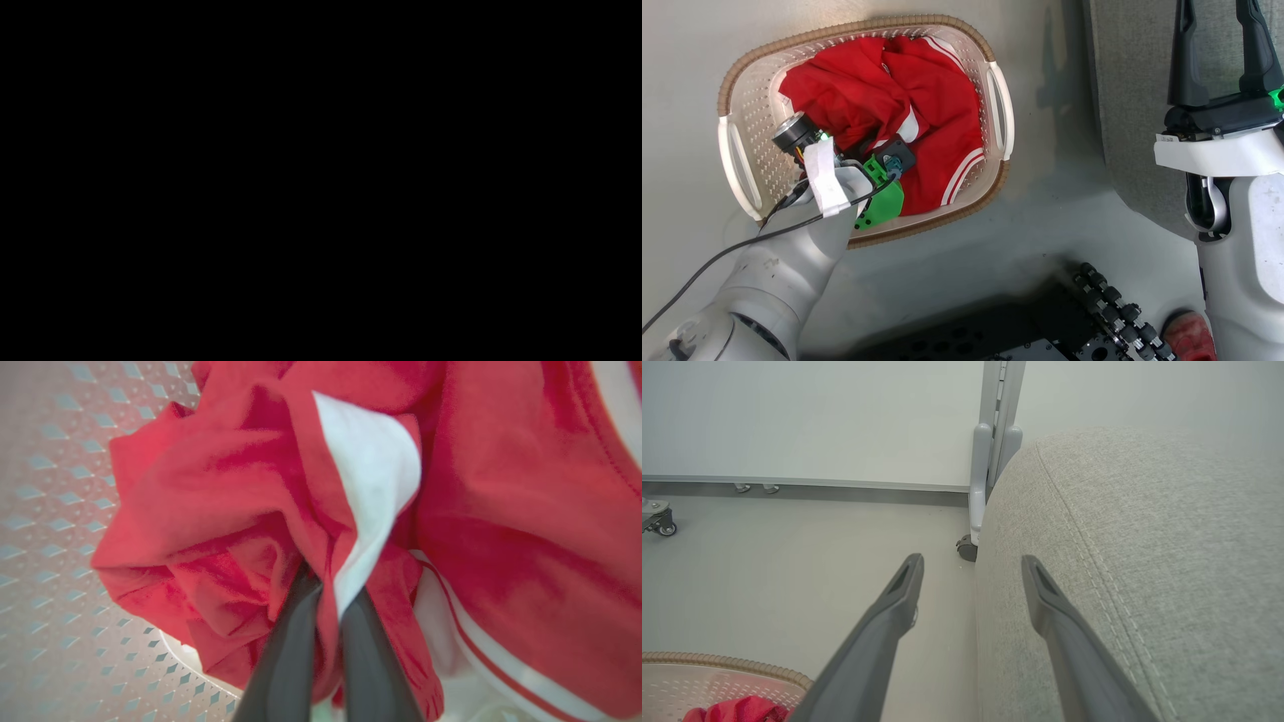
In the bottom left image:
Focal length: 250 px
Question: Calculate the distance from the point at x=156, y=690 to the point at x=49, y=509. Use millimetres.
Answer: approximately 115 millimetres

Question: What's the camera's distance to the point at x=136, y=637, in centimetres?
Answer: approximately 14.5 centimetres

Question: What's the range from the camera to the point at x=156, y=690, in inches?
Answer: approximately 5.6 inches

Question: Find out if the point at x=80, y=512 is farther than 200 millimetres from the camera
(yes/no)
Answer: no

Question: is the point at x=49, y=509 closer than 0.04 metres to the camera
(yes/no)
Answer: no

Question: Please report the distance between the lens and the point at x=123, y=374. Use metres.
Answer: approximately 0.095 metres

